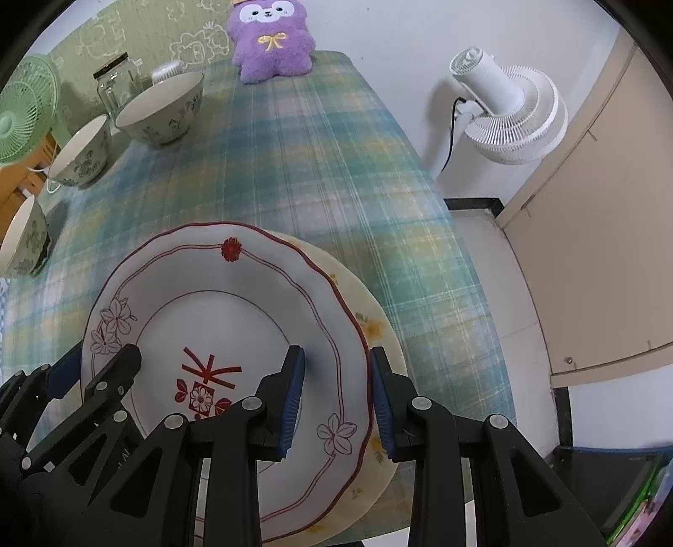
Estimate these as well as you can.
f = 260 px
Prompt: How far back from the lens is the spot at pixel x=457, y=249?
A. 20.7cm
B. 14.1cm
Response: A. 20.7cm

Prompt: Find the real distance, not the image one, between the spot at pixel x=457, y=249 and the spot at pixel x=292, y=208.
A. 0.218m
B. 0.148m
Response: B. 0.148m

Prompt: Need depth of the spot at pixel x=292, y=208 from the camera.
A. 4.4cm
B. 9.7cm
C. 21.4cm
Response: C. 21.4cm

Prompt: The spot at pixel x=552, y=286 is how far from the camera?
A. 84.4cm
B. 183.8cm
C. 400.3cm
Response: A. 84.4cm

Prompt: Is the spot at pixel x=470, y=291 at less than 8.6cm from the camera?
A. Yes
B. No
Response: B. No

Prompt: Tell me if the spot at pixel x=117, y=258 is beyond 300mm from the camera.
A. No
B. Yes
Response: A. No

